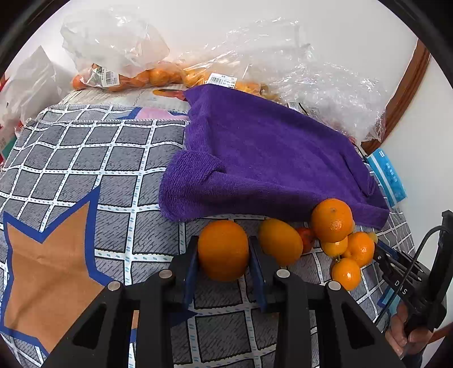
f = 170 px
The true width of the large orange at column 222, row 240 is 29 millimeters.
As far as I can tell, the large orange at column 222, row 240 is 96 millimeters from the camera.
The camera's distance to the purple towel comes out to 203 millimeters.
